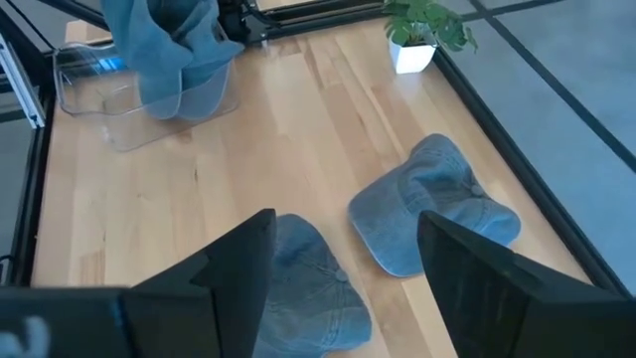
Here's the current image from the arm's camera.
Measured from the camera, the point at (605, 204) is 137.6 cm away.
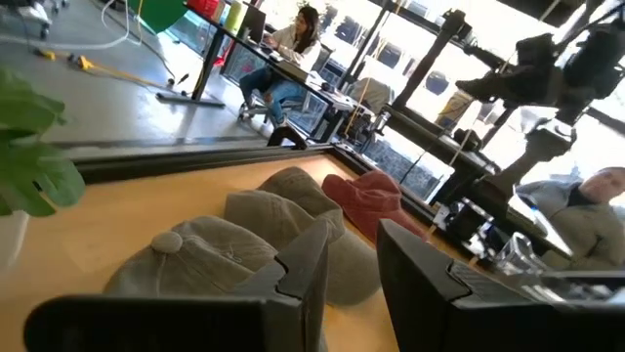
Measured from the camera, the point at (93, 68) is 253.1 cm away.
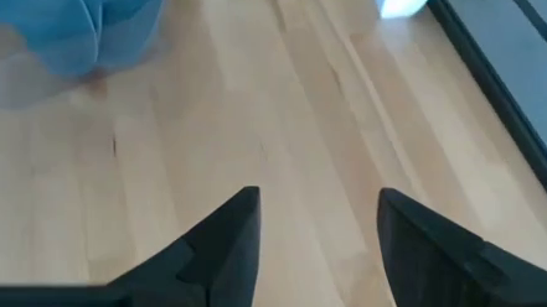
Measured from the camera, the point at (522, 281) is 6.0 cm away.
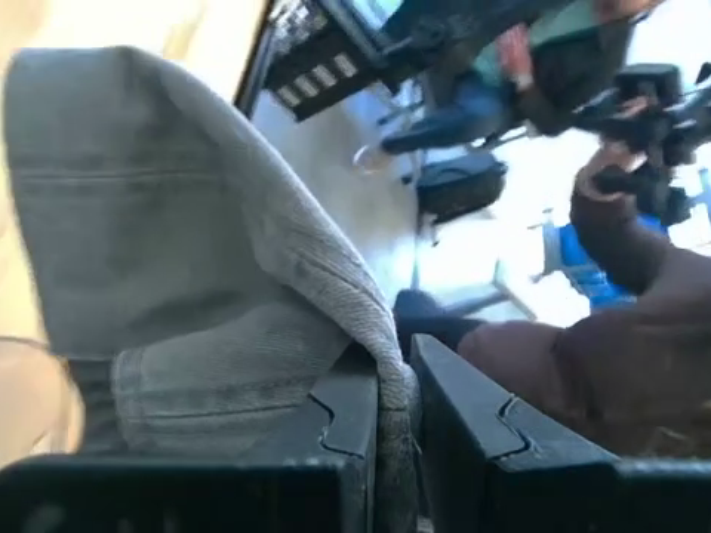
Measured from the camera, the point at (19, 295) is 35.0 cm away.
